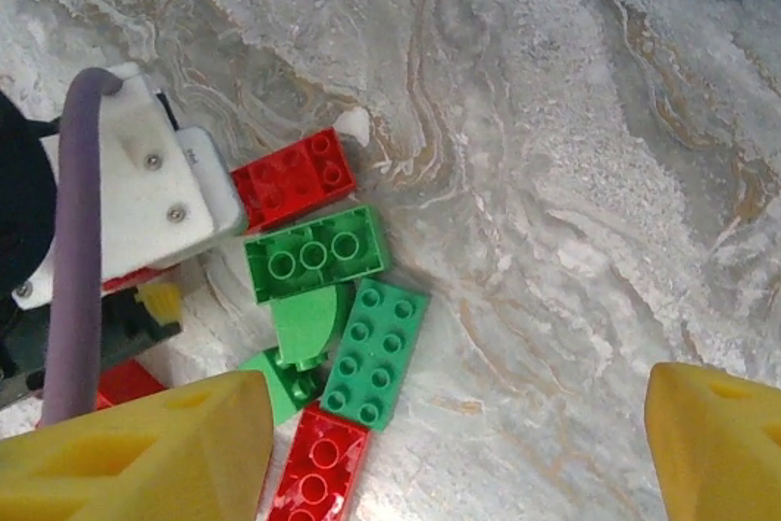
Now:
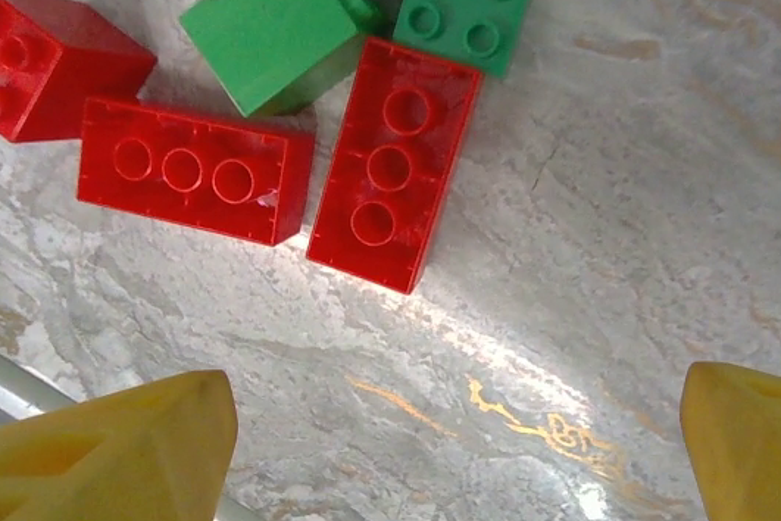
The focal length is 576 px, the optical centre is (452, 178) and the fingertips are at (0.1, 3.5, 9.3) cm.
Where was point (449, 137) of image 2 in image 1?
[350, 470]
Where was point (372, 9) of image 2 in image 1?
[307, 394]
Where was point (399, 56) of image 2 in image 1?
[321, 421]
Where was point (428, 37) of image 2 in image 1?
[339, 410]
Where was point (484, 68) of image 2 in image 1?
[370, 427]
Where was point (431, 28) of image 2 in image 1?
[340, 406]
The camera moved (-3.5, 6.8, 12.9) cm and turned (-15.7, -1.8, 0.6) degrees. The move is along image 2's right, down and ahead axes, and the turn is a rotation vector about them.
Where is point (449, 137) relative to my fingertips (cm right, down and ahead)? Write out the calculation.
In image 1: (350, 470)
Lens distortion: small
With the camera's turn undone = (350, 470) rotated by (15.7, 1.8, -0.6) degrees = (379, 292)
Disparity in y = 292 - 137 = 155 px
Pixels from centre = 292 - 178 = 114 px
Depth = (focal length × move down - pixels from centre × move ahead) / disparity = (576 × 6.8 - 114 × 12.9) / 155 = (3916.8 - 1470.6) / 155 = 2446.2 / 155 = 15.8 cm
Right of the camera = (x - centre x) × depth / focal length = (449 - 452) × 15.8 / 576 = -0.1 cm
Down from the camera = (y - centre y) × depth / focal length = (137 - 178) × 15.8 / 576 = -1.1 cm
Offset = (right, down, depth) - fingertips = (-0.1, -1.1, 15.8) - (0.1, 3.5, 9.3) = (-0.2, -4.6, 6.5) cm
Is that point where the fingertips would close? no
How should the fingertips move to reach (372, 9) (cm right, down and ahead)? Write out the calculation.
In image 1: (307, 394)
Lens distortion: small
With the camera's turn undone = (307, 394) rotated by (15.7, 1.8, -0.6) degrees = (336, 227)
Disparity in y = 227 - 9 = 218 px
Pixels from centre = 227 - 178 = 49 px
Depth = (focal length × move down - pixels from centre × move ahead) / disparity = (576 × 6.8 - 49 × 12.9) / 218 = (3916.8 - 632.1) / 218 = 3284.7 / 218 = 15.1 cm
Right of the camera = (x - centre x) × depth / focal length = (372 - 452) × 15.1 / 576 = -2.1 cm
Down from the camera = (y - centre y) × depth / focal length = (9 - 178) × 15.1 / 576 = -4.4 cm
Offset = (right, down, depth) - fingertips = (-2.1, -4.4, 15.1) - (0.1, 3.5, 9.3) = (-2.2, -7.9, 5.8) cm
Is that point where the fingertips would close? no
